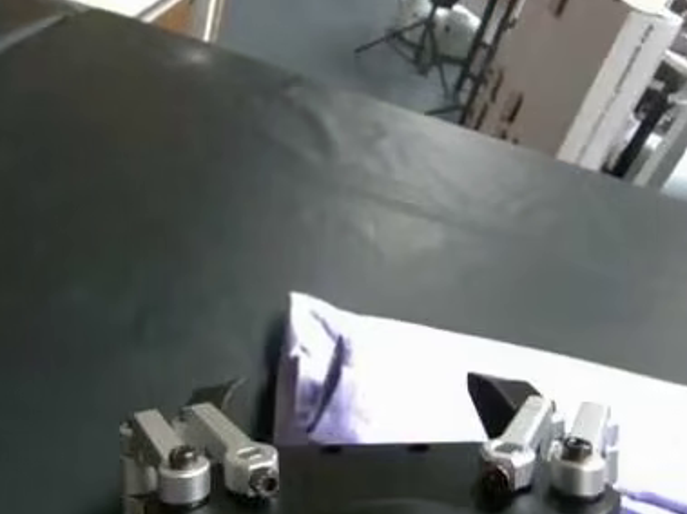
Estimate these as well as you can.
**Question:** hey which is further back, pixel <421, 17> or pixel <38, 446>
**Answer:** Pixel <421, 17>.

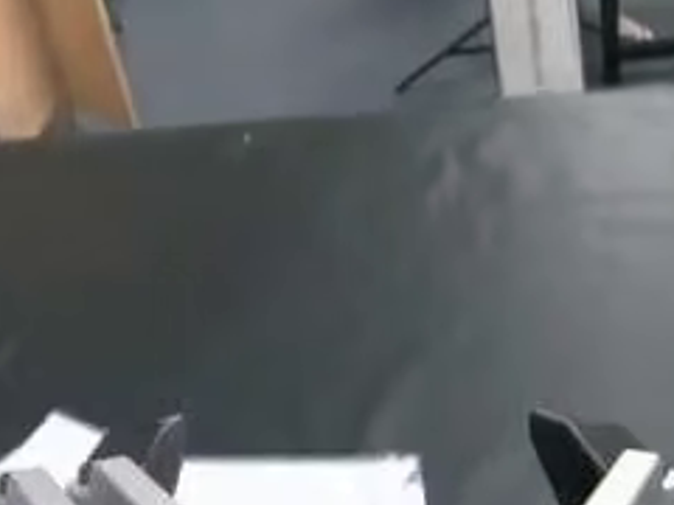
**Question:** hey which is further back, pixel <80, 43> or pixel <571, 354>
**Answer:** Pixel <80, 43>.

